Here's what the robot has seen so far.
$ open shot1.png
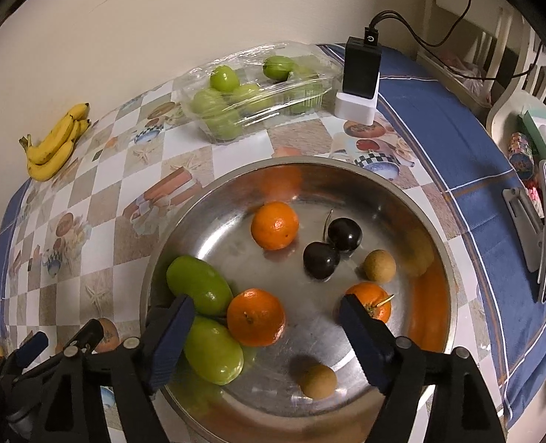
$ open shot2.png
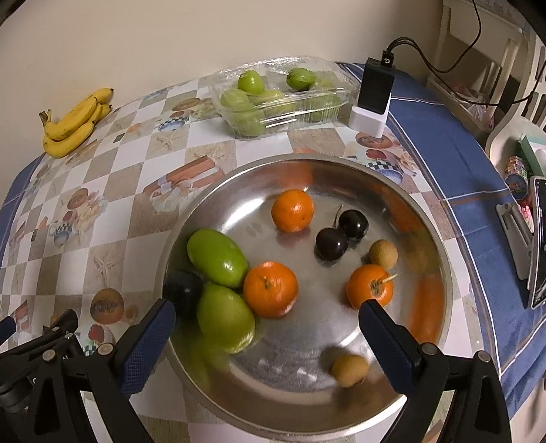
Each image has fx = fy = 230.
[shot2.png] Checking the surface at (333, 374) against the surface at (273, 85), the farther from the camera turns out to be the surface at (273, 85).
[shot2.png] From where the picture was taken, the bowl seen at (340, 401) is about 12.0 cm away.
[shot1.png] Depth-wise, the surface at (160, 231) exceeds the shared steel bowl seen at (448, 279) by 8.5 cm.
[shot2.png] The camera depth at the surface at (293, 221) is 18.1 cm.
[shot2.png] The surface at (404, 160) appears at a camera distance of 24.0 cm.
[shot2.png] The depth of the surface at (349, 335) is 15.3 cm.
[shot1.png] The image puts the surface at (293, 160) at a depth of 18.0 cm.
